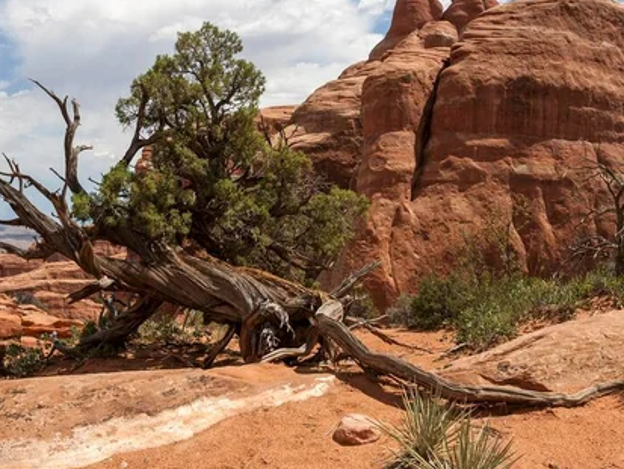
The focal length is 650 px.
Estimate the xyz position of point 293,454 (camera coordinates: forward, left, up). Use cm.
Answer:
(632, 18, -215)

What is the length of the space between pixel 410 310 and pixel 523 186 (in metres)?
8.70

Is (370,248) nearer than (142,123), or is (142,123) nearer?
(142,123)

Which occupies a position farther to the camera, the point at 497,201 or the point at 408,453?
the point at 497,201

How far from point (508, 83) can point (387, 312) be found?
10690 mm

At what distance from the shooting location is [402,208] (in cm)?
2351

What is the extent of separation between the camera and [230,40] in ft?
40.2

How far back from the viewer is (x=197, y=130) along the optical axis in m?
12.3

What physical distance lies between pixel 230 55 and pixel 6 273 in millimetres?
42812

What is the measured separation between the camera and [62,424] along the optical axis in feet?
22.6

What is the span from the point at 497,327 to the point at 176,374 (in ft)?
19.5

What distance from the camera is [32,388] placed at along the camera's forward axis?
7.56 metres

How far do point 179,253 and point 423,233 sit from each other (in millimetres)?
13383

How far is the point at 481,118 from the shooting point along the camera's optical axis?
81.0 feet

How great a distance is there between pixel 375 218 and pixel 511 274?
5519 millimetres

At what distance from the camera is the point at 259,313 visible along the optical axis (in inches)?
400

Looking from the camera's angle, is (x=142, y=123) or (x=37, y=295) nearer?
(x=142, y=123)

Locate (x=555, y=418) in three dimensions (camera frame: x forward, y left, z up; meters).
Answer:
(6.94, -2.64, -1.99)

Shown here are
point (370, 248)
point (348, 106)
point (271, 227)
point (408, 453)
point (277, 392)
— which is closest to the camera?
point (408, 453)

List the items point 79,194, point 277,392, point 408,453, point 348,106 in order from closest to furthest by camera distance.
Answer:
point 408,453
point 277,392
point 79,194
point 348,106

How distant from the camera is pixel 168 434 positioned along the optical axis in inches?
269

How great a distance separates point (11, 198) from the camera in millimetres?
11142

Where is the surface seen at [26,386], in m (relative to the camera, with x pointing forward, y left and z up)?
(7.61, 3.31, -1.76)
